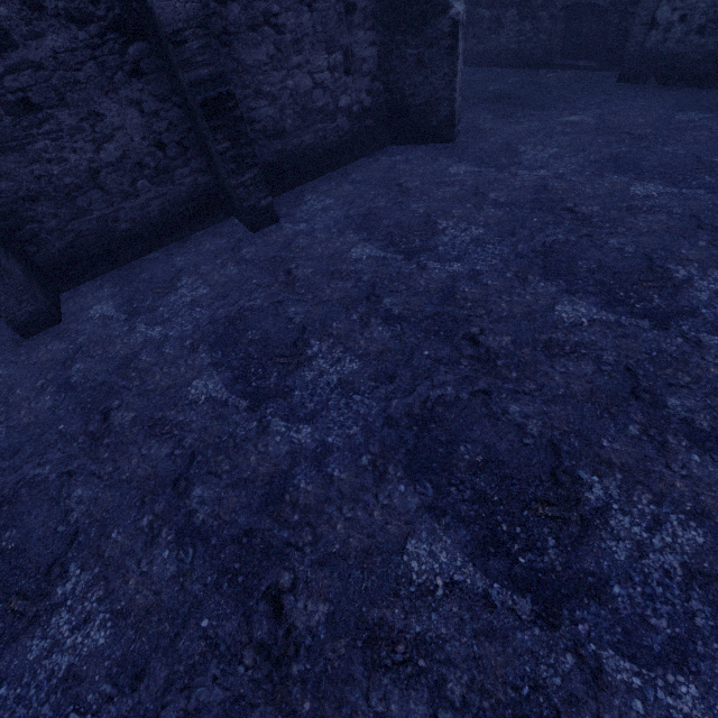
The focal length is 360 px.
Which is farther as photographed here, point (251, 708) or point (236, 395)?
point (236, 395)

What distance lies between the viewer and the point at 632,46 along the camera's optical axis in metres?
8.73

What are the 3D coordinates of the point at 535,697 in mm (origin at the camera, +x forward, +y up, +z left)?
(2273, -2142, -1119)

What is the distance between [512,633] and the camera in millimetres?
2498

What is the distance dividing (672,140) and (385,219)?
5622 mm

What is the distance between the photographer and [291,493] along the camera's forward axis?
3.46 m

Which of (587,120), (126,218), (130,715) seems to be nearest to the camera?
(130,715)

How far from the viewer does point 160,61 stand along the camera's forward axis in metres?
5.96

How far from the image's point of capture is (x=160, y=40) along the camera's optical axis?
5488 mm

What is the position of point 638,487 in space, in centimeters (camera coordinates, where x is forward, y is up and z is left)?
(296, -106, -231)

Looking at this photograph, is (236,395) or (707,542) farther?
(236,395)

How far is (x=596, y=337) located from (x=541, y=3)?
39.7 feet

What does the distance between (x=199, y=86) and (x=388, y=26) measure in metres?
4.48

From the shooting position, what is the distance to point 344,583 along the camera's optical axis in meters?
2.87

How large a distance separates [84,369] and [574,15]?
15074 mm

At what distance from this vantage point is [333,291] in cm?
548

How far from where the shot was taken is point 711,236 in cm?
483

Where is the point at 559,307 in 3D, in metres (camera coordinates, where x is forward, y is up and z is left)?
(4.45, 0.63, -2.48)

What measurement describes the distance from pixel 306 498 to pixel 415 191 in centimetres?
628

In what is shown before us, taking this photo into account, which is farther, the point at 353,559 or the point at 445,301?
the point at 445,301

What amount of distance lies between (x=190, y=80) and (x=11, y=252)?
4115mm

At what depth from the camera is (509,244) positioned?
18.0ft

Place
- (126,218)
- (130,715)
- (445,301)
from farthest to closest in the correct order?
(126,218)
(445,301)
(130,715)
